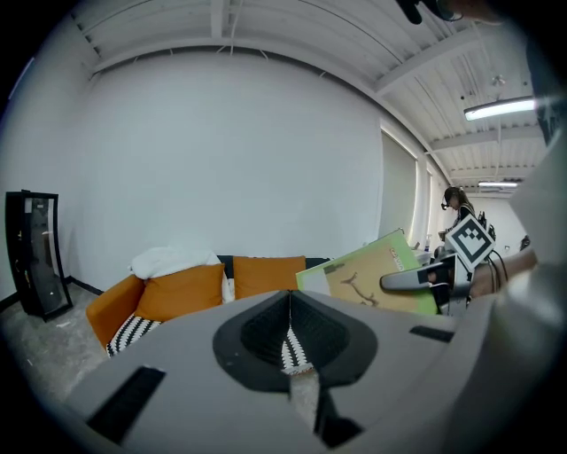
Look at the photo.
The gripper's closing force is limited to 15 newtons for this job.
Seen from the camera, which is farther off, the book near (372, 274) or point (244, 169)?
Point (244, 169).
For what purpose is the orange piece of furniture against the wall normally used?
It is normally used for sitting or lounging.
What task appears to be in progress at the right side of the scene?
Gripping a flat, green-edged object
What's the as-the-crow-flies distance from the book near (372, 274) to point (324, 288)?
Around 0.098 m.
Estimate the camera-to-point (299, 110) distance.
Around 1.013 m.
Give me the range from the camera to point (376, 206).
Around 1.376 m.
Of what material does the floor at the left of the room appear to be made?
The floor appears to be made of concrete.
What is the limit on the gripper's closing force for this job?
15 newtons
